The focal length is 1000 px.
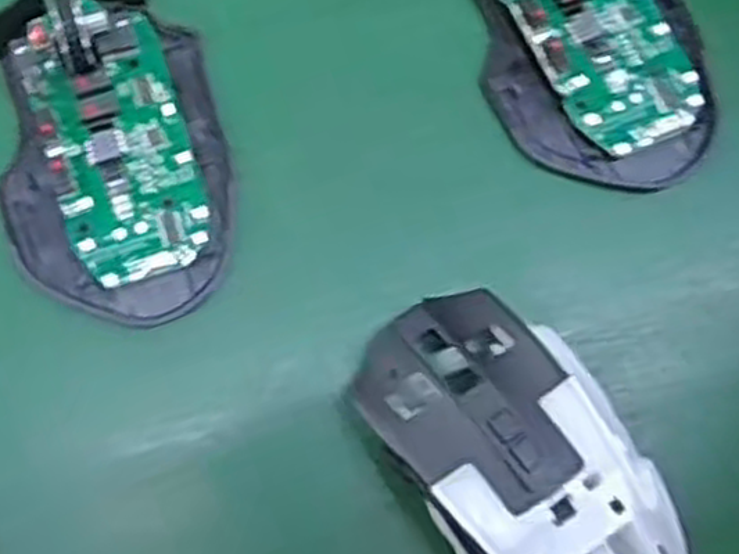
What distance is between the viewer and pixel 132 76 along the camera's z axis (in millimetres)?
319

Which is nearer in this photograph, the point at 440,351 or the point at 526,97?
the point at 440,351

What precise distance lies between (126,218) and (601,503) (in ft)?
0.531

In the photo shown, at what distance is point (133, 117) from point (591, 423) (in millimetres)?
167

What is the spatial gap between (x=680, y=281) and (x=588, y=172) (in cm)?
4.5

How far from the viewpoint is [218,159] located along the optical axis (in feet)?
1.059

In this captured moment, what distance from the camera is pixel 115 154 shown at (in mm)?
315

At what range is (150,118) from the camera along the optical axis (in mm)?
319

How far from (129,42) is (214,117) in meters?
0.037

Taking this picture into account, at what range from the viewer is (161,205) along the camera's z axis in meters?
0.314

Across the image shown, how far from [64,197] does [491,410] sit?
5.71 inches

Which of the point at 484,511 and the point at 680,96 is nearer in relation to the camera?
the point at 484,511

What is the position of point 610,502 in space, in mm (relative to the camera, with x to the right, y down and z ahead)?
(65, 61, 293)

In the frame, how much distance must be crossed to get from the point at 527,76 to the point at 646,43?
0.041 meters

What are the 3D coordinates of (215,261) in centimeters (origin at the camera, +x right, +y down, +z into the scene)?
(-4.9, -0.5, 31.6)

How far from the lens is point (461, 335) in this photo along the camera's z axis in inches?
11.93

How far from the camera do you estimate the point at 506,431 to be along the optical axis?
287 mm

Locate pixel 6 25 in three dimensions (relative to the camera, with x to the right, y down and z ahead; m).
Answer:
(-0.118, -0.082, 0.310)

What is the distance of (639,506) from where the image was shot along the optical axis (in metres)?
0.295

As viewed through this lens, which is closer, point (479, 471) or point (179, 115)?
point (479, 471)

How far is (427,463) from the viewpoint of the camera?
28.9 cm
